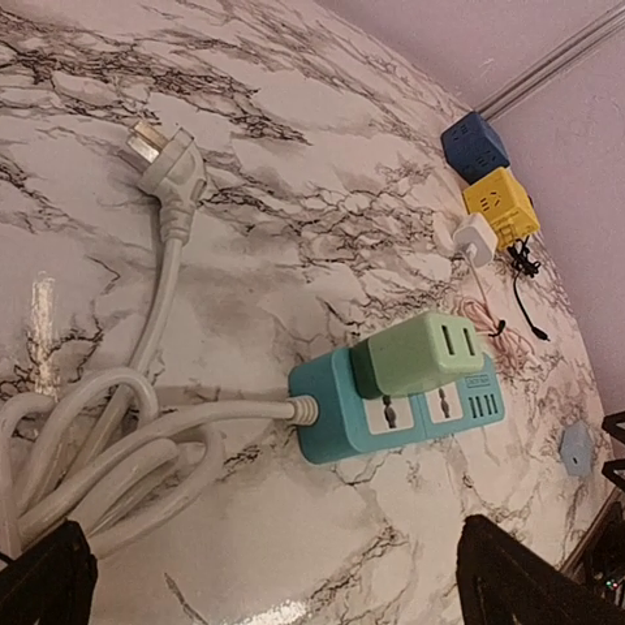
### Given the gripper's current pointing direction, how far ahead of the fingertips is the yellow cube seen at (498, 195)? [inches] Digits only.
14.4

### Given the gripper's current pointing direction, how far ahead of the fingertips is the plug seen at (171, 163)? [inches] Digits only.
5.1

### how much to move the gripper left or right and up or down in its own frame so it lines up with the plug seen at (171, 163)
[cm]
4.4 left, 7.4 up

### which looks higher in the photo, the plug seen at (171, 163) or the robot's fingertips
the plug seen at (171, 163)

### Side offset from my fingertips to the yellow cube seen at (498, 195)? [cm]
23.9 right

